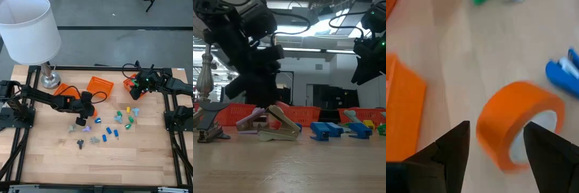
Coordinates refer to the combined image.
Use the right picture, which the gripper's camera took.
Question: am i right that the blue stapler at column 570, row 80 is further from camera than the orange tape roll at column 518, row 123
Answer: Yes.

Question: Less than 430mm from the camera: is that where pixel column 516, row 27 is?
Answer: Yes.

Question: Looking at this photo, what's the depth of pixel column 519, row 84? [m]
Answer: It's about 0.120m away.

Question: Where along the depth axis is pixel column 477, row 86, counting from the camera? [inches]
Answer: Pixel column 477, row 86 sits about 7.2in away.

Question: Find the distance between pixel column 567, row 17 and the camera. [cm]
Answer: Somewhere near 15.6cm.

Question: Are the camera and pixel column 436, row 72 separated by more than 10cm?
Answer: Yes.

